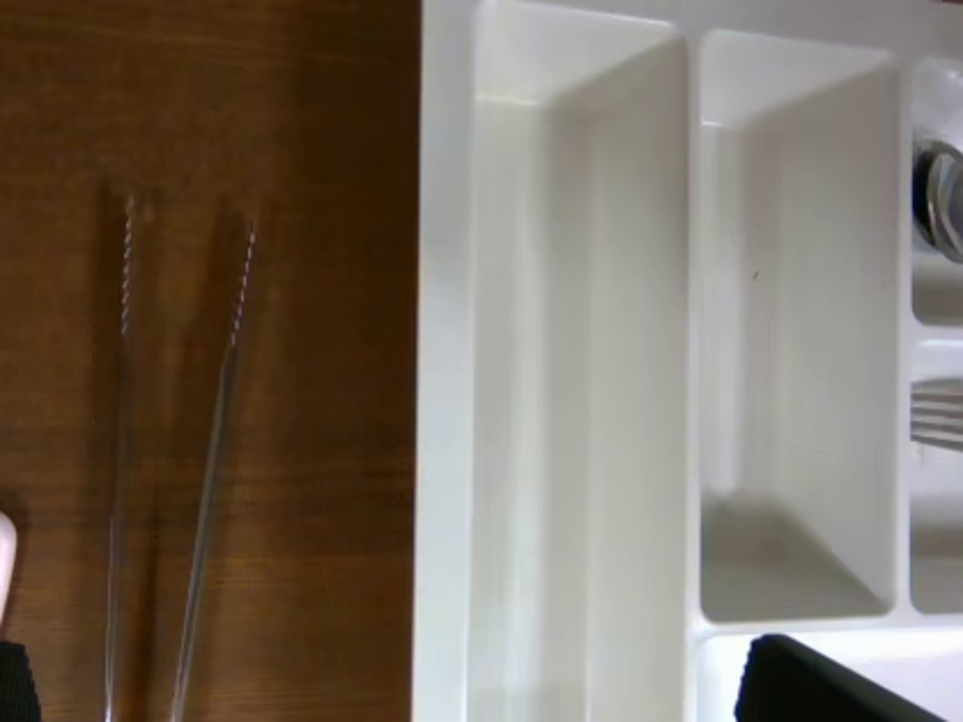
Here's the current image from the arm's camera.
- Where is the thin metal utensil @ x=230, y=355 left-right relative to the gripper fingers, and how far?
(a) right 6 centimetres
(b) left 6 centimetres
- b
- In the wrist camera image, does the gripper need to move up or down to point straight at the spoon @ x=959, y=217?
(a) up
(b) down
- a
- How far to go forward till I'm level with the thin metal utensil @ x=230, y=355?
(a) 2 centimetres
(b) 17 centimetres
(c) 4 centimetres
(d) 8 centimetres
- b
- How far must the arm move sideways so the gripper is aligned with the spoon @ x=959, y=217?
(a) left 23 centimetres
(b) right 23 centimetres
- b
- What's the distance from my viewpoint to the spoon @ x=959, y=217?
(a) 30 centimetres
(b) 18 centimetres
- a
